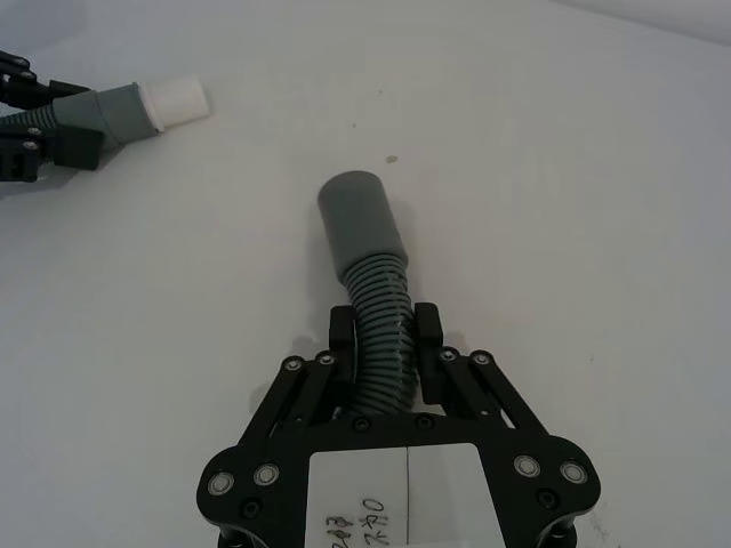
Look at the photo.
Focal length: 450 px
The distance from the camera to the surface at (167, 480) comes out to 16.7cm.
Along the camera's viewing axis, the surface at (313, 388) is 14.1cm out.
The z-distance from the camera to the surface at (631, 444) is 16.3cm.
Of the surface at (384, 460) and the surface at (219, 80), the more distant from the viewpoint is the surface at (219, 80).
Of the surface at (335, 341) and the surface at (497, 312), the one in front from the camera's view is the surface at (335, 341).
